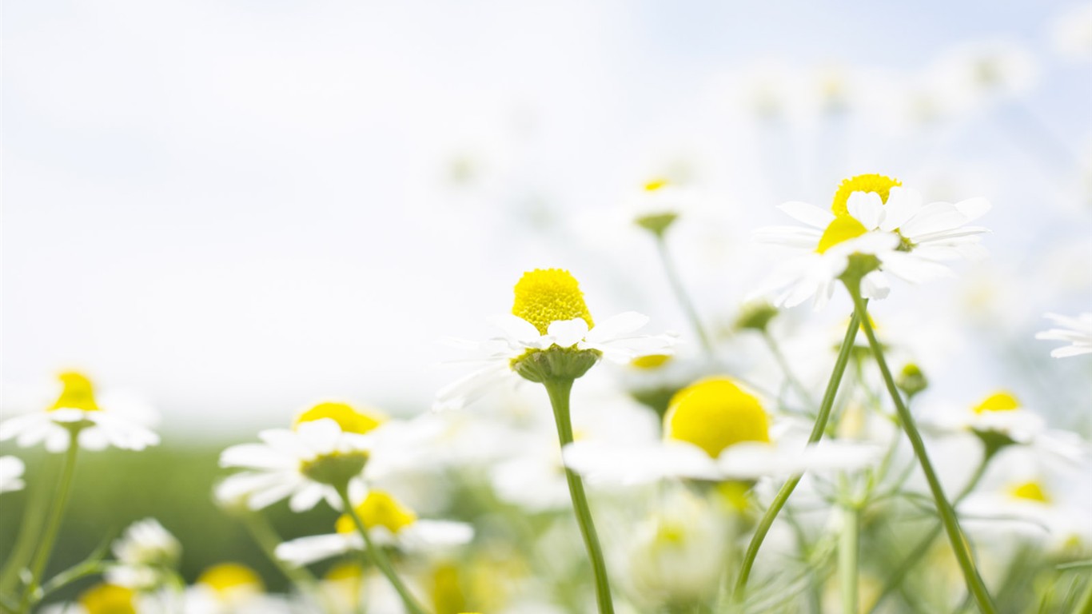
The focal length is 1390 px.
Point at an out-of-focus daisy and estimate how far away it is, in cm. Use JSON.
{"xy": [713, 443], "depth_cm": 10.9}
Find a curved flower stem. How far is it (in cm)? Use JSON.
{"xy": [924, 462], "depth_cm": 10.1}
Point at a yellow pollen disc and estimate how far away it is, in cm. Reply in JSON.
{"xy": [715, 416], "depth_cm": 11.1}
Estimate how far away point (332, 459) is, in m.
0.136
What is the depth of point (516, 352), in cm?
12.1
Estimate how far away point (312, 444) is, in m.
0.135
